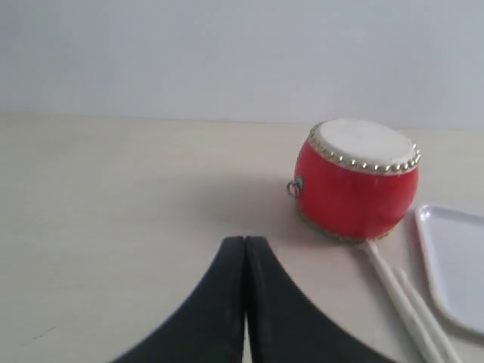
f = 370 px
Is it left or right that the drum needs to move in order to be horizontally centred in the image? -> Left.
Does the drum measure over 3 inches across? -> Yes.
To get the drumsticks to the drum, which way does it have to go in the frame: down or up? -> Up.
